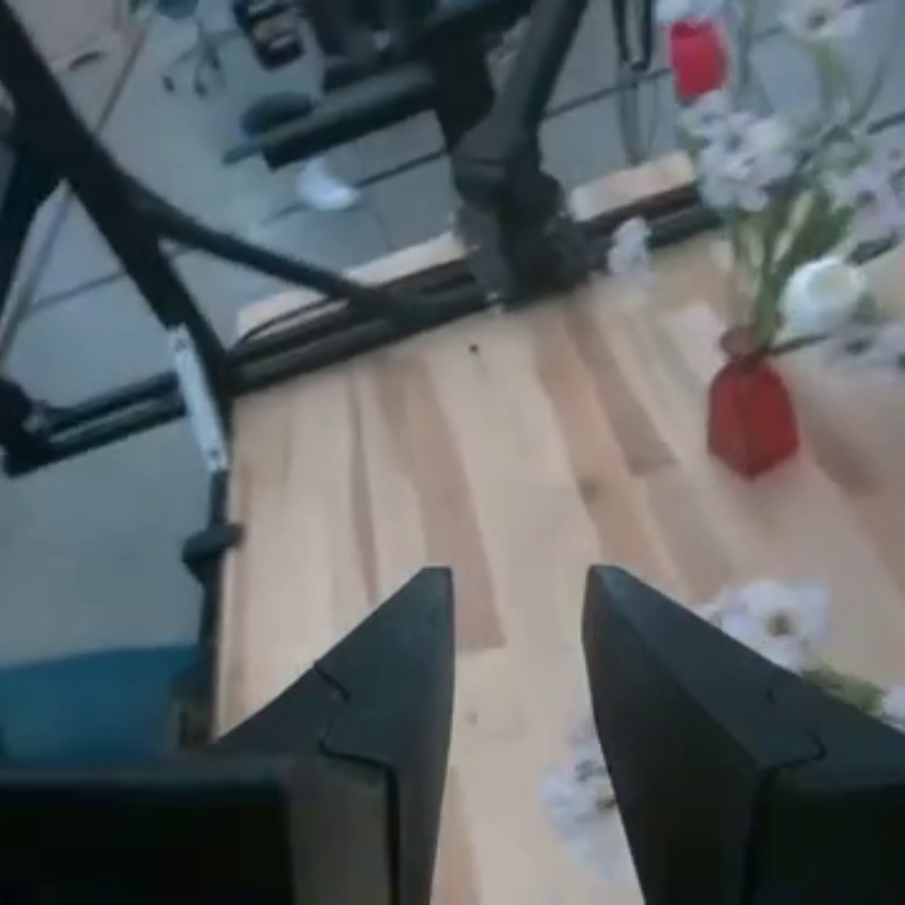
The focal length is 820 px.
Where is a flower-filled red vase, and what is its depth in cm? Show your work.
Location: (750, 400)
Endpoints: (707, 402), (790, 402)
Span in the image = 790 - 707 = 83 px
Physical span ≈ 5.9 cm
Distance from the camera = focal length * physical span / span in the image = 820 * 5.9 / 83 = 58.3 cm
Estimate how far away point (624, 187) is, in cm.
94.7
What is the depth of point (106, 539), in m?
2.212
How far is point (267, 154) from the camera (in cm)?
122.9
